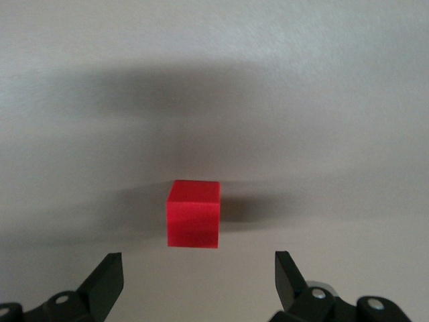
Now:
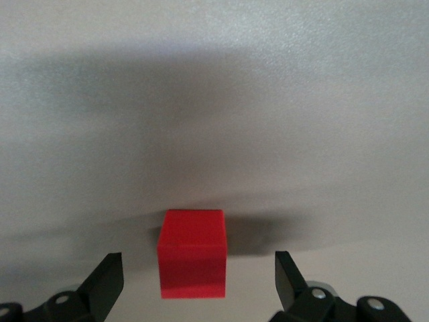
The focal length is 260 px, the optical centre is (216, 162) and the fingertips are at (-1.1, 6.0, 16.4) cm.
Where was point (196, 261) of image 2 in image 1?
[196, 216]
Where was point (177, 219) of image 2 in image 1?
[182, 185]
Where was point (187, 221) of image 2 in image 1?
[190, 187]
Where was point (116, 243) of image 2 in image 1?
[130, 208]
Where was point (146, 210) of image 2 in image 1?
[157, 180]
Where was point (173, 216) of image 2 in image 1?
[180, 184]
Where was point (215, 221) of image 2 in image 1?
[213, 189]
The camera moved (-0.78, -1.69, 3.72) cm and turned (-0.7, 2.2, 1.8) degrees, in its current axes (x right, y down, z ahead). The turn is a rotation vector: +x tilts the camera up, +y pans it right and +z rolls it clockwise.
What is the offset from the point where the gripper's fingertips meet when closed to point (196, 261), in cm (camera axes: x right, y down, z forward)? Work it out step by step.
Match in image 1: (196, 216)
Lens distortion: small
Without the rotation = (196, 216) rotated by (0.7, -2.2, -1.8) degrees = (188, 214)
Shift in y = 214 - 261 = -47 px
Pixels from centre = 214 - 162 = 52 px
Depth = (focal length × move down - pixels from centre × move ahead) / shift = (260 × (-1.69) - 52 × 3.72) / (-47) = (-439.4 - 193.44) / (-47) = -632.84 / (-47) = 13.5 cm
Right of the camera = (x - centre x) × depth / focal length = (196 - 216) × 13.5 / 260 = -1.0 cm
Down from the camera = (y - centre y) × depth / focal length = (261 - 162) × 13.5 / 260 = 5.1 cm
From the fingertips = (right, down, depth) - fingertips = (-1.0, 5.1, 13.5) - (-1.1, 6.0, 16.4) = (0.1, -0.9, -2.9) cm
Between the fingers? maybe
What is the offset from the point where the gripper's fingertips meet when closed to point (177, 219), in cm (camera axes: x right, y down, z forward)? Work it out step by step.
Match in image 1: (182, 185)
Lens distortion: small
Without the rotation = (182, 185) rotated by (0.7, -2.2, -1.8) degrees = (173, 183)
Shift in y = 183 - 219 = -36 px
Pixels from centre = 183 - 162 = 21 px
Depth = (focal length × move down - pixels from centre × move ahead) / shift = (260 × (-1.69) - 21 × 3.72) / (-36) = (-439.4 - 78.12) / (-36) = -517.52 / (-36) = 14.4 cm
Right of the camera = (x - centre x) × depth / focal length = (177 - 216) × 14.4 / 260 = -2.2 cm
Down from the camera = (y - centre y) × depth / focal length = (219 - 162) × 14.4 / 260 = 3.2 cm
From the fingertips = (right, down, depth) - fingertips = (-2.2, 3.2, 14.4) - (-1.1, 6.0, 16.4) = (-1.1, -2.8, -2.0) cm
Between the fingers? no
